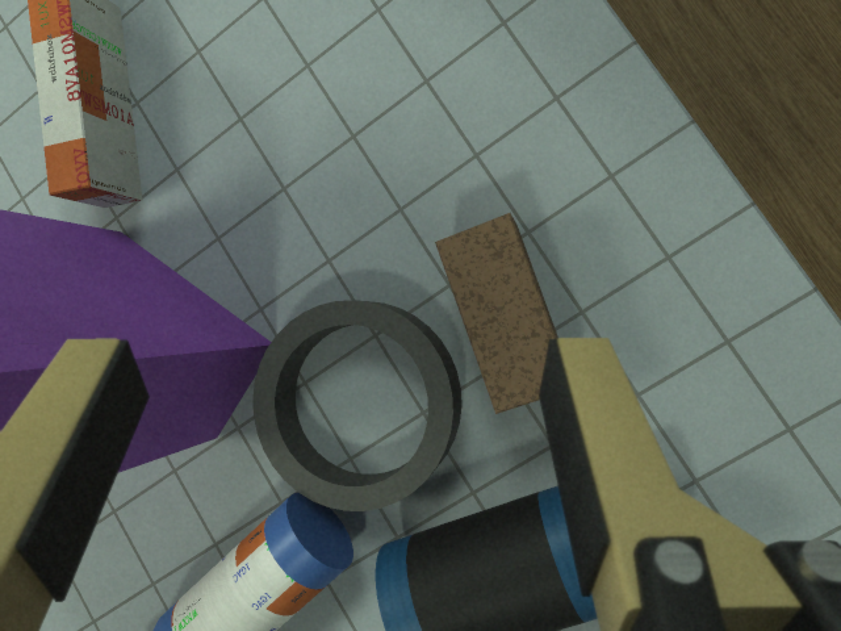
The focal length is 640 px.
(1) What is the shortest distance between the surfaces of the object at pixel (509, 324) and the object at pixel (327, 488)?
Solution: 17 mm
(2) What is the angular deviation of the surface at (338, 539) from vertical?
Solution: 0°
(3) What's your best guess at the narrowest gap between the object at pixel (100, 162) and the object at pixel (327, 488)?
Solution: 116 mm
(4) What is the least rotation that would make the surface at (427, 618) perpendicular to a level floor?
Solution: 88°
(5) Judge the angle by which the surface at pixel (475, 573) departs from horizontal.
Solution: 25°
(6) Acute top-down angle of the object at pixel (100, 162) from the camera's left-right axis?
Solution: 83°
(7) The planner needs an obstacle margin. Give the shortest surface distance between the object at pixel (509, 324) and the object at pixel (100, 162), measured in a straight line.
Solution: 175 mm
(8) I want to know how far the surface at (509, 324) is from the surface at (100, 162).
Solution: 221 mm
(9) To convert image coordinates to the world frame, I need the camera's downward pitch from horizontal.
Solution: 77°
